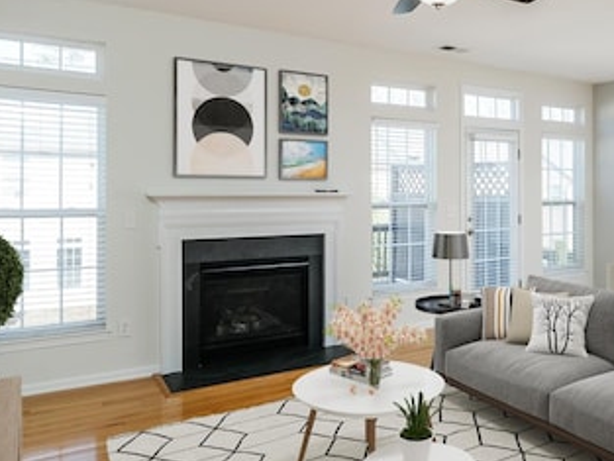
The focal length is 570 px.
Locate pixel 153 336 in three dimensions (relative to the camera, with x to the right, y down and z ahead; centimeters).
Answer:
(-116, 84, 491)

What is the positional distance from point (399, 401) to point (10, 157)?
3363 mm

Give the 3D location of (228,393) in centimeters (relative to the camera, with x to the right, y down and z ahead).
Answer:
(-52, 118, 438)

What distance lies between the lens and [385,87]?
5.70 metres

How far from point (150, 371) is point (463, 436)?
265cm

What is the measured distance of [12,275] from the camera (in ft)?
10.2

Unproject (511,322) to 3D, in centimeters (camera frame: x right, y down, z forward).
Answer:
(139, 63, 371)

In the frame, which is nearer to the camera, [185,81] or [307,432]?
[307,432]

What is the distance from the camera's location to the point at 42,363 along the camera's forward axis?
4.62 m

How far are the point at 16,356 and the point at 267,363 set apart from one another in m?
1.76

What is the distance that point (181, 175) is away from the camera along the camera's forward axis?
4925mm

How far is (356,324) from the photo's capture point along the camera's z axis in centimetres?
290

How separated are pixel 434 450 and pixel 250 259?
9.30ft

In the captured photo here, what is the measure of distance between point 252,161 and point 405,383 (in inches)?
107

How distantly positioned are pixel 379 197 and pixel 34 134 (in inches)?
116

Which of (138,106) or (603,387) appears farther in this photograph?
(138,106)

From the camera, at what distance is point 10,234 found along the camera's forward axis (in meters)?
4.60

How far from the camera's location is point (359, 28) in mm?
4880

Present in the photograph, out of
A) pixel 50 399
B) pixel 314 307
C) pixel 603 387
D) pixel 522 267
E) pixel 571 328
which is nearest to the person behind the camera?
pixel 603 387

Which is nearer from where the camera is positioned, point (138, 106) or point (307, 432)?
point (307, 432)

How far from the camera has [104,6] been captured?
4.65 metres

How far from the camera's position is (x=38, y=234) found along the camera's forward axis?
15.2 ft

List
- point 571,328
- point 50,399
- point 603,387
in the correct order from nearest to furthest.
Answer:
point 603,387, point 571,328, point 50,399
